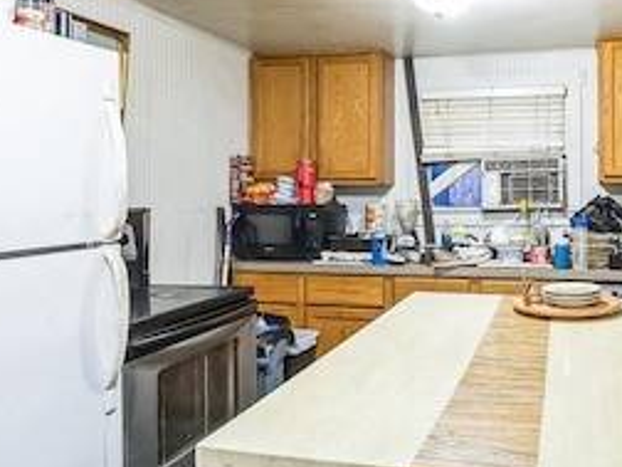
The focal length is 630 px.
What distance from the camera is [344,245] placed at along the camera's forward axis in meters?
4.15

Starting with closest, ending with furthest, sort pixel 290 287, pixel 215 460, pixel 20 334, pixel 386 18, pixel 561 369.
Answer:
pixel 215 460
pixel 561 369
pixel 20 334
pixel 386 18
pixel 290 287

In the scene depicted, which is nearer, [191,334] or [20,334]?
[20,334]

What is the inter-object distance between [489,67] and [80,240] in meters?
3.20

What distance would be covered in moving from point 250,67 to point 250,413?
144 inches

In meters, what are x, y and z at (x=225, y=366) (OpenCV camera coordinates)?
(-0.28, 0.49, 2.49)

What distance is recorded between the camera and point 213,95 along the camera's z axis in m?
4.03

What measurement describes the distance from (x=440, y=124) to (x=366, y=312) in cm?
138

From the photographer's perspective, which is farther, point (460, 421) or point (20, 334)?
point (20, 334)

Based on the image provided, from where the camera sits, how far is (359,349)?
140 centimetres

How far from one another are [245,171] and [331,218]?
0.65 meters

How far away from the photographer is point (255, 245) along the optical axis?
417cm

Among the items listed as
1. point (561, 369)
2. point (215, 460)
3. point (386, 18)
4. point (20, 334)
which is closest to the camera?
point (215, 460)

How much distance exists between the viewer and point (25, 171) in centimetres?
152

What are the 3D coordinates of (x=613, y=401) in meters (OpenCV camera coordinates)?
(0.51, 0.28, 0.99)

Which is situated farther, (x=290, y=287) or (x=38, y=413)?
(x=290, y=287)

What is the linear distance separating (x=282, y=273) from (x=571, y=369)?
2948 mm

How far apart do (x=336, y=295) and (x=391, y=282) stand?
1.17ft

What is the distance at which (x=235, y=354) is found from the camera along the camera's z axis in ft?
8.39

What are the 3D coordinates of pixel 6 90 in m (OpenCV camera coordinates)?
(-0.61, -0.30, 1.47)

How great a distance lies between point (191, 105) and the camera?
383cm

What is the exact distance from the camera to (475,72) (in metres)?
4.13

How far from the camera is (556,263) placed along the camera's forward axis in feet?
11.8
